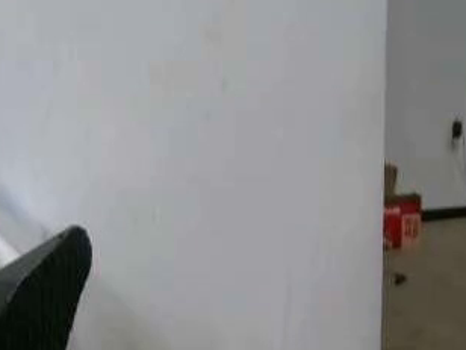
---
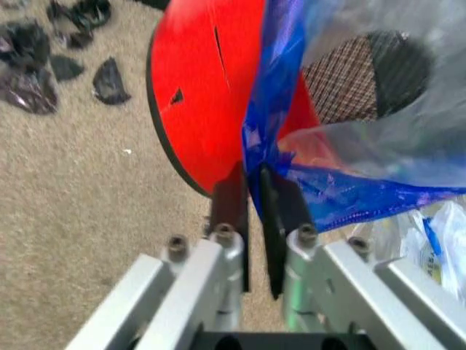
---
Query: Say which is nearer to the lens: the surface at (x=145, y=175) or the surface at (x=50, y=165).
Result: The surface at (x=50, y=165).
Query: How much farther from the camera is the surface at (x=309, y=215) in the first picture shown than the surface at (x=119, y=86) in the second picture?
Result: 16.5 centimetres.
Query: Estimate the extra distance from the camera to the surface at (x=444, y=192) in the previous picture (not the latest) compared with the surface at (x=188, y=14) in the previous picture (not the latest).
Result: About 221.7 centimetres.
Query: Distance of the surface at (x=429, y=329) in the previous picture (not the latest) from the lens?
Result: About 157.8 centimetres.
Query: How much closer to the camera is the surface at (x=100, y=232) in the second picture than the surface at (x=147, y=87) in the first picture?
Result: 19.8 centimetres.
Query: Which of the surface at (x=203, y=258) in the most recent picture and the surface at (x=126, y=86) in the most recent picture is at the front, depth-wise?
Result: The surface at (x=203, y=258) in the most recent picture.
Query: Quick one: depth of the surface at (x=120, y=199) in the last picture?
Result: About 35.1 centimetres.
